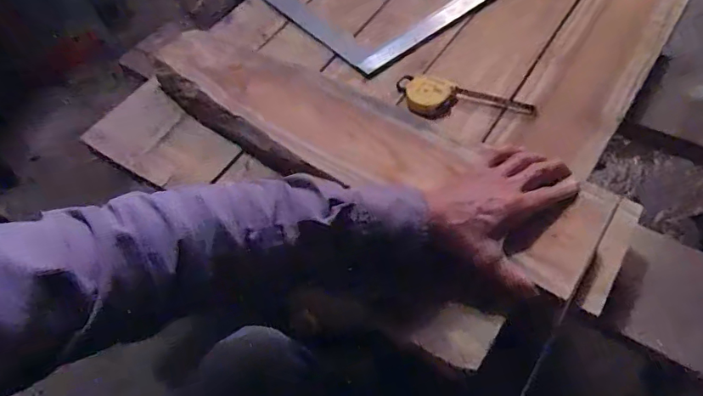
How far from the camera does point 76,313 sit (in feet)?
1.02

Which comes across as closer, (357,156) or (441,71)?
(357,156)

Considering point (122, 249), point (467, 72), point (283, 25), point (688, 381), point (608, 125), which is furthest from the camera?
point (283, 25)

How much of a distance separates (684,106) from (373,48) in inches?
17.11

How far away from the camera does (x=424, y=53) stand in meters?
0.72

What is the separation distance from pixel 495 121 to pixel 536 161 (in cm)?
12.9

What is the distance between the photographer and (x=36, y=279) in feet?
0.95

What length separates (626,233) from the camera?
491 millimetres

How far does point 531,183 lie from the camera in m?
0.50

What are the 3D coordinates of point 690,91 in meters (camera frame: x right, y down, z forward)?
(0.463, -0.145, 0.671)

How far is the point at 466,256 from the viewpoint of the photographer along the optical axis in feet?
1.54

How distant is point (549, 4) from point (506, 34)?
0.09m

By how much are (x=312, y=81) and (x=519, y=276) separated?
37.8 cm

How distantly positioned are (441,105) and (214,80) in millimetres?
330

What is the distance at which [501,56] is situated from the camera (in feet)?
2.32

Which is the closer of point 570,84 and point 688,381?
point 688,381

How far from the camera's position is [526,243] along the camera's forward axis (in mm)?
487

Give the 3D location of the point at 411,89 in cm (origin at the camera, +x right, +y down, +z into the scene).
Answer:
(8.2, -14.9, 67.5)

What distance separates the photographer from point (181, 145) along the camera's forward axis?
0.71 metres

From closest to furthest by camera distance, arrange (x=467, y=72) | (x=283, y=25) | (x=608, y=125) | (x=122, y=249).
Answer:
1. (x=122, y=249)
2. (x=608, y=125)
3. (x=467, y=72)
4. (x=283, y=25)

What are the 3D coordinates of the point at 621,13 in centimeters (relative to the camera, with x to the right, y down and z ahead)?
(39.6, -27.1, 72.0)

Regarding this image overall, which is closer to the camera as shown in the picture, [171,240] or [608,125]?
[171,240]

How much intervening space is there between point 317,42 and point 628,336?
0.59 m
